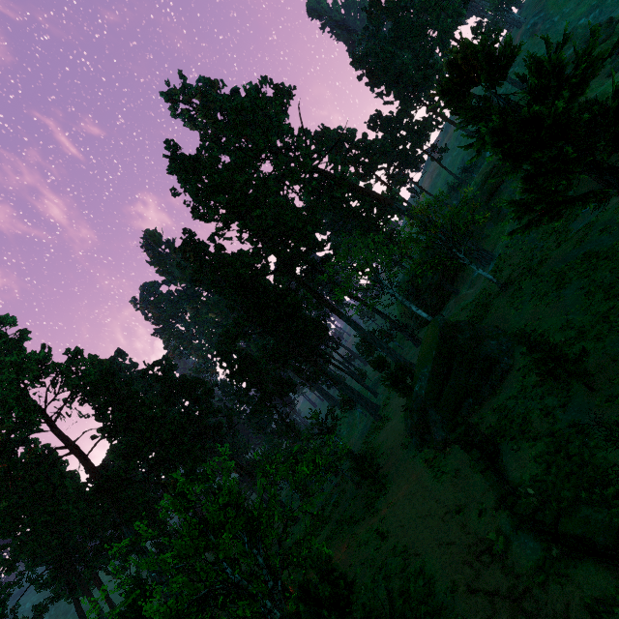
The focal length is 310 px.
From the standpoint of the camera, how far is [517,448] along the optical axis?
13875 mm

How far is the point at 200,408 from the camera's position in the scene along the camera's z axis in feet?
150

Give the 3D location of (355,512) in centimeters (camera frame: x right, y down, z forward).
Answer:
(358, 1578, 2411)

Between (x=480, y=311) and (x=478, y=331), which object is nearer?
(x=478, y=331)

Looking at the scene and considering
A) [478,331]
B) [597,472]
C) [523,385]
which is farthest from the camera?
[478,331]

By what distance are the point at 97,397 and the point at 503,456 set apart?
4400cm

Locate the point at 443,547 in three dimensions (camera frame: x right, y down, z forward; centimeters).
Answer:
(589, 1048, 1361)

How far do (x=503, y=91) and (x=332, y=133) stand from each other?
157ft

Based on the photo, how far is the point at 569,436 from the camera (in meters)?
12.0

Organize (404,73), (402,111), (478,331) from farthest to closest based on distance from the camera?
1. (402,111)
2. (404,73)
3. (478,331)

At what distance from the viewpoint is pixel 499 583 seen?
10477mm

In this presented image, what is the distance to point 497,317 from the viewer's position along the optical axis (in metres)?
23.0

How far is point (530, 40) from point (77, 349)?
9848cm

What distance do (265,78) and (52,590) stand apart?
7772 cm

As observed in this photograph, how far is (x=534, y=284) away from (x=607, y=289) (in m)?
5.66

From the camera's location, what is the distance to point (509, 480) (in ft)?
42.5

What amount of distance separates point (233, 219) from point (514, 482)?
36.8 meters

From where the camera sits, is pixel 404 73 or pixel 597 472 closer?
pixel 597 472

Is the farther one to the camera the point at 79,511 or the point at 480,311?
the point at 79,511

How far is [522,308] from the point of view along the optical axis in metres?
21.2

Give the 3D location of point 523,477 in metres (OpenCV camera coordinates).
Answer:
(8.56, 6.70, 12.36)

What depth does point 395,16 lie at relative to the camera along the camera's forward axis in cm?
5462

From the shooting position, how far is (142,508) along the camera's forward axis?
33219 mm
